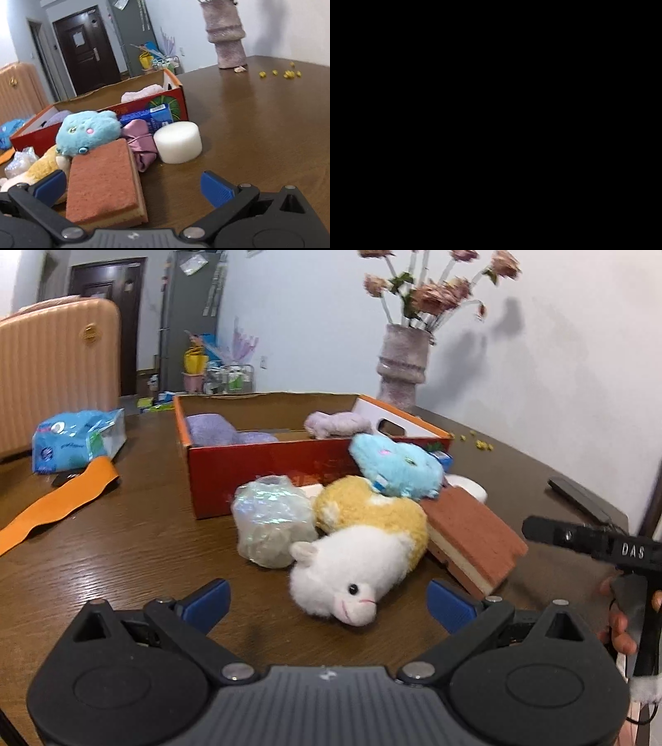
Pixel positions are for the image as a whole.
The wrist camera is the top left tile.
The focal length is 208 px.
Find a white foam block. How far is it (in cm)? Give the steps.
Position in the image: (178, 142)
Edges: (157, 149), (200, 135)
Apparent span = sqrt((200 - 157)^2 + (149 - 135)^2) = 45 px
Real span: about 5.6 cm
Depth = focal length * real span / apparent span = 208 * 5.6 / 45 = 25.9 cm
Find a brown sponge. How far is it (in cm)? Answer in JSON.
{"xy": [103, 180], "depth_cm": 19.1}
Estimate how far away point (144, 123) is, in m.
0.277
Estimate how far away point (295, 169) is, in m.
0.162
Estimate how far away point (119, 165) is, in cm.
20.1
